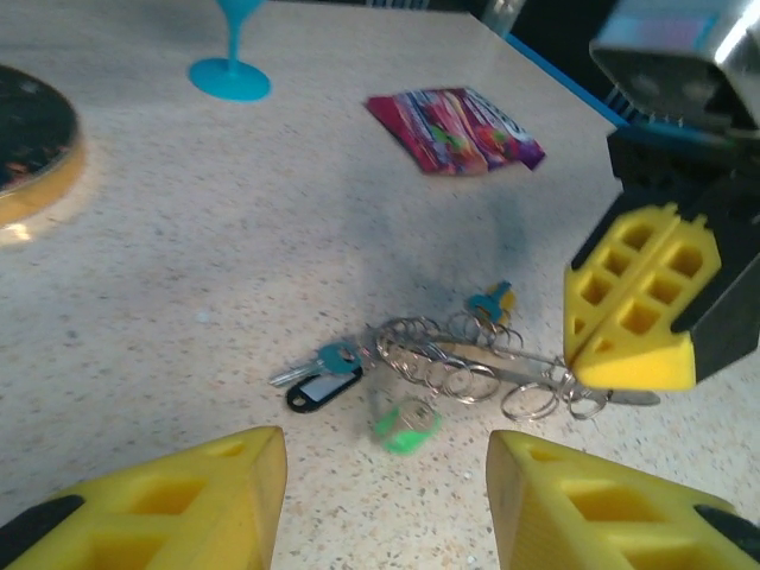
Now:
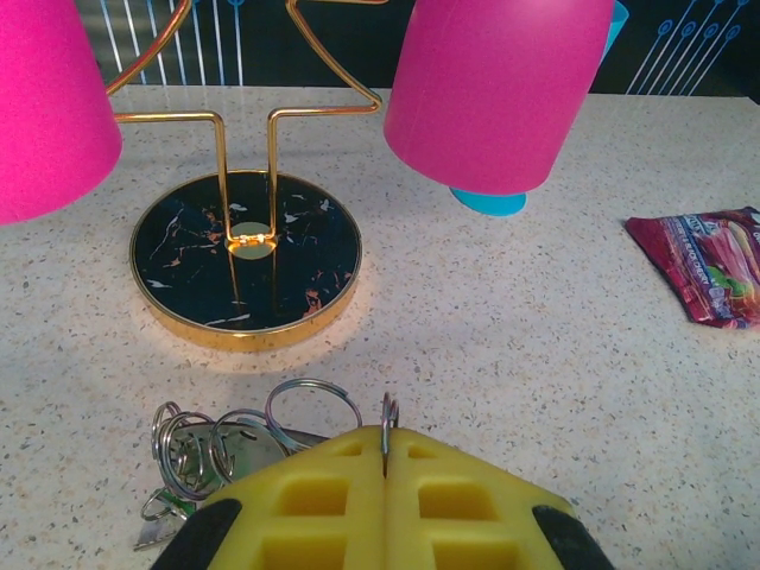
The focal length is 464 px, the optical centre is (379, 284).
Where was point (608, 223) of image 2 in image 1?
[352, 105]
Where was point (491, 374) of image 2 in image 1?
[239, 228]
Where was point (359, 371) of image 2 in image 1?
[92, 240]
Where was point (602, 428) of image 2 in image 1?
[348, 257]
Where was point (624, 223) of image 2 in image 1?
[365, 104]
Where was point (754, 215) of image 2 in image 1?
[467, 90]
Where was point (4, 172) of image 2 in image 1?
out of view
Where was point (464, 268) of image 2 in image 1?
[209, 146]
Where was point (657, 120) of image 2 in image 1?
[396, 28]
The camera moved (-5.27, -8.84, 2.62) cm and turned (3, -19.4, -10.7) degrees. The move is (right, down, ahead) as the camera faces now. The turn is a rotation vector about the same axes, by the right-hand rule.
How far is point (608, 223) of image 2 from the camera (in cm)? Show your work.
In image 1: (352, 105)
Lens distortion: small
Corrected for the turn = (352, 105) rotated by (-3, 19.4, 10.7) degrees = (544, 137)
Parallax in y = 137 − 223 = -86 px
Pixels from centre = 137 − 284 = -147 px
Depth = (focal length × move down − pixels from centre × move ahead) ÷ parallax = (464 × (-8.84) − (-147) × 2.62) ÷ (-86) = (-4101.76 − (-385.14)) ÷ (-86) = -3716.62 ÷ (-86) = 43.2 cm
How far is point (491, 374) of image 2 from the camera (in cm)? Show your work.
In image 1: (239, 228)
Lens distortion: small
Corrected for the turn = (239, 228) rotated by (-3, 19.4, 10.7) degrees = (410, 245)
Parallax in y = 245 − 374 = -129 px
Pixels from centre = 245 − 284 = -39 px
Depth = (focal length × move down − pixels from centre × move ahead) ÷ parallax = (464 × (-8.84) − (-39) × 2.62) ÷ (-129) = (-4101.76 − (-102.18)) ÷ (-129) = -3999.58 ÷ (-129) = 31.0 cm
